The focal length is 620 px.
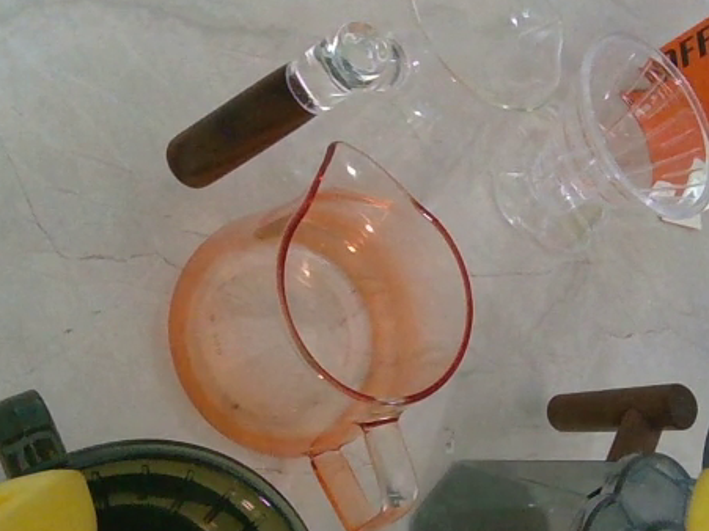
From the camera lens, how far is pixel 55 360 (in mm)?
229

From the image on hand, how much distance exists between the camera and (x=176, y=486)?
172mm

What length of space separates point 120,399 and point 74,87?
0.130 metres

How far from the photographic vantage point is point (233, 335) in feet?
0.844

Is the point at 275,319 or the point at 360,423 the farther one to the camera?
the point at 275,319

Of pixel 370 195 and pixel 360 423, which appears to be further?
pixel 370 195

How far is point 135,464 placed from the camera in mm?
161

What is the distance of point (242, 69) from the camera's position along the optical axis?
303mm

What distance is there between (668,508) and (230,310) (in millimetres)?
184

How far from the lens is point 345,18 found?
0.344 m

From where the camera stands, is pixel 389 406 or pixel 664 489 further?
pixel 664 489

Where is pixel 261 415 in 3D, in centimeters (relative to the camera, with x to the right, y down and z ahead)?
(-3.8, 6.1, 25.4)

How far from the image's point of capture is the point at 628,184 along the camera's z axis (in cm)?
29.2

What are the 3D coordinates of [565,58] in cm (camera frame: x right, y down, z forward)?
(15.1, -14.8, 43.4)

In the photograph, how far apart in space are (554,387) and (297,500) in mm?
164

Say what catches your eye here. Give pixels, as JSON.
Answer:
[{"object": "orange glass pitcher", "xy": [315, 316]}, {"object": "clear glass dripper", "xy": [607, 142]}]

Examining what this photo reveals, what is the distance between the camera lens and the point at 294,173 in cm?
30.0

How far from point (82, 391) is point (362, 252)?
5.21 inches
